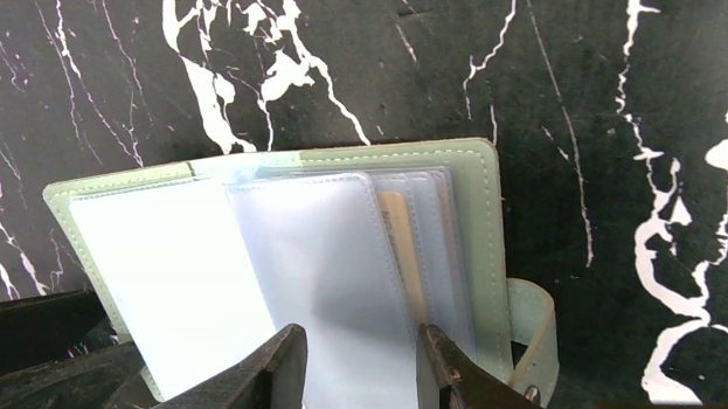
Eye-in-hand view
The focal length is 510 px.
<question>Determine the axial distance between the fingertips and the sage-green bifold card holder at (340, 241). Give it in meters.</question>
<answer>approx. 0.018 meters</answer>
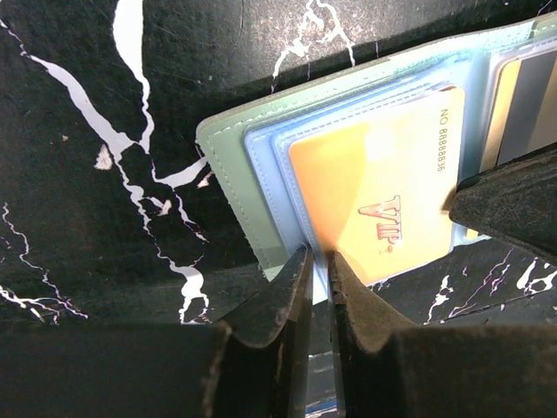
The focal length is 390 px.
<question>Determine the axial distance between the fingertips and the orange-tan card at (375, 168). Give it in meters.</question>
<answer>approx. 0.012 meters</answer>
